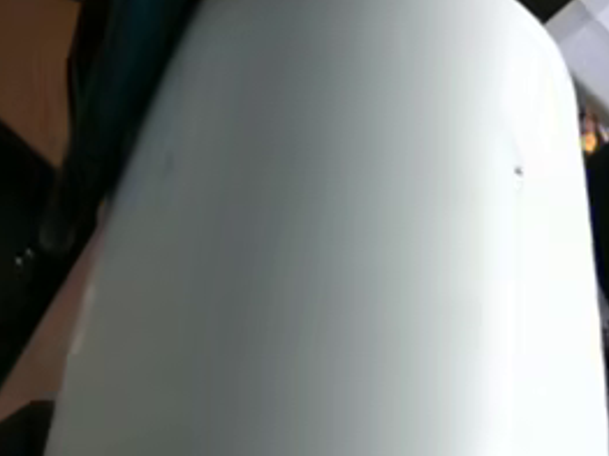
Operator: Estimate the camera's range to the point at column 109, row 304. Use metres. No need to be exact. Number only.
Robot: 0.08
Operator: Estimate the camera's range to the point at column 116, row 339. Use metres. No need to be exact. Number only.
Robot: 0.08
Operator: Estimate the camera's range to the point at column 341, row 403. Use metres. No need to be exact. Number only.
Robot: 0.07
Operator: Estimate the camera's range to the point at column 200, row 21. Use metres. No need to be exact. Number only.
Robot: 0.10
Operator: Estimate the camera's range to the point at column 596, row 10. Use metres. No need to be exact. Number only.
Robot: 0.25
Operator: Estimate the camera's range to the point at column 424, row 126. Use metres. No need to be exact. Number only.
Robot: 0.09
